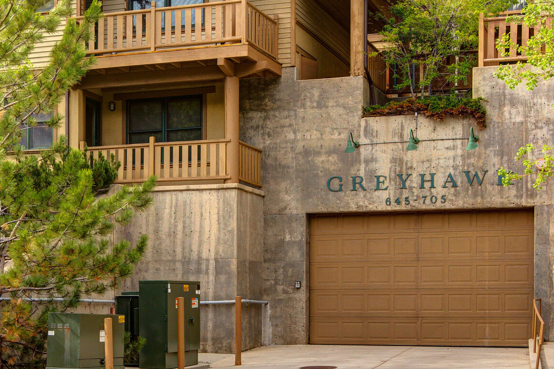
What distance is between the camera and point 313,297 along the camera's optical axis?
1851 centimetres

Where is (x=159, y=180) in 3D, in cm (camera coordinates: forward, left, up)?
(1845, 252, 8)

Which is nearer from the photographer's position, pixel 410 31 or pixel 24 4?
pixel 24 4

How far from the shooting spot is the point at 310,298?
18497mm

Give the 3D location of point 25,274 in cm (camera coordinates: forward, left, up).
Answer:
(1164, 339, -121)

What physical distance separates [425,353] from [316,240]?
160 inches

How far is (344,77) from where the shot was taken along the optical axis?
62.0 ft

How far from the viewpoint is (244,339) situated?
56.8ft

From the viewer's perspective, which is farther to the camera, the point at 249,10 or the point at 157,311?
the point at 249,10

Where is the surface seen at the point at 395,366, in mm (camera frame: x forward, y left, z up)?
(13752, -1952, -2994)

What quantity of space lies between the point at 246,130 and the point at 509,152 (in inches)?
233

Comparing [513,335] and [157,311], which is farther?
[513,335]

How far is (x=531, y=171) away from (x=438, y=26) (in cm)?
702

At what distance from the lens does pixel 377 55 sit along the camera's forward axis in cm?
2084

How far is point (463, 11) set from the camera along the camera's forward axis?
1960 cm

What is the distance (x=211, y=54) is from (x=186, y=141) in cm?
206

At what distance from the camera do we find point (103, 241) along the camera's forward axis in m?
12.3

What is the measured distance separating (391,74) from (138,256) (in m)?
11.4

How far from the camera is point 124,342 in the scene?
13568 millimetres

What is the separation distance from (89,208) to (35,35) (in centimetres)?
288

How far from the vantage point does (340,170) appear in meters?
18.3
